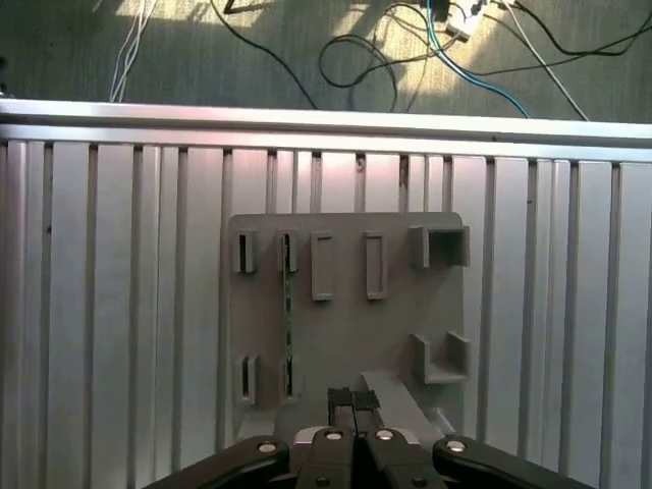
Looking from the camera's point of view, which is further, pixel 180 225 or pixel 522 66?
pixel 522 66

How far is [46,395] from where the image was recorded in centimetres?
35.9

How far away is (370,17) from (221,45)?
0.447m

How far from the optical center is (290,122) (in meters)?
0.360

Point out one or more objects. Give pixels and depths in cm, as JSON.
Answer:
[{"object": "grey holder block", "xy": [345, 327], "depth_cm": 35.7}]

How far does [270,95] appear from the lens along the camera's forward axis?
1185 mm

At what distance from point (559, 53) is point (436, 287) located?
122.8 cm

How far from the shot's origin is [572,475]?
1.216 ft

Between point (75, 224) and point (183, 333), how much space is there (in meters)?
0.137

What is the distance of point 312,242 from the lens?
34.4cm

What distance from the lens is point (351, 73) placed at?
3.903 ft

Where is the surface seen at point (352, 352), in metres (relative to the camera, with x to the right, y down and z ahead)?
(0.025, 0.091, 0.358)

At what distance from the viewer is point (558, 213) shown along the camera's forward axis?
1.214 feet

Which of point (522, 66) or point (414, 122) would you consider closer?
point (414, 122)

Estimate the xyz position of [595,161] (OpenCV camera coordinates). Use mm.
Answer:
(252, -83, 371)

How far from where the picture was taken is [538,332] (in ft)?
1.213

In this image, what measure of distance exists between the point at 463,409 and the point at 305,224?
21.8 cm
